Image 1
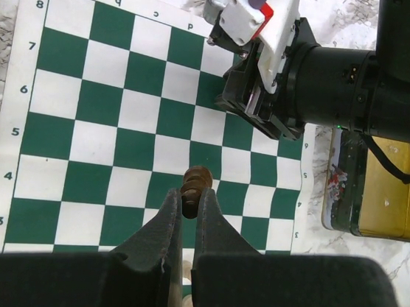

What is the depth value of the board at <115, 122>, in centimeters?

29.6 centimetres or so.

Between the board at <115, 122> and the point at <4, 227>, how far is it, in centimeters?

I'd say 12.4 centimetres.

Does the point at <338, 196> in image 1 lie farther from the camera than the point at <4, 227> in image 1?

Yes.

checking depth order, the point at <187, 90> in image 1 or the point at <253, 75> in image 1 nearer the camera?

The point at <253, 75> in image 1 sits closer.

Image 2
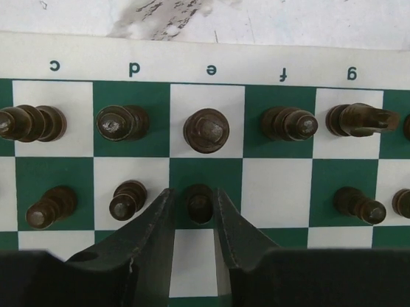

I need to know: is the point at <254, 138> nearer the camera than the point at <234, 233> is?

No.

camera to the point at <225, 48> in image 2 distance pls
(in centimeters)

Depth: 15.8 centimetres.

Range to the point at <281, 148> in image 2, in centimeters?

It's about 16.4 centimetres away.

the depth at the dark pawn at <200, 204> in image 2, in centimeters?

Close to 15.1 centimetres.

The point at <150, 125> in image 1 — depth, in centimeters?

31.0 centimetres.

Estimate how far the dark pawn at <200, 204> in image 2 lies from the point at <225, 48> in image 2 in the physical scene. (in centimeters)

That's roughly 7.7 centimetres.

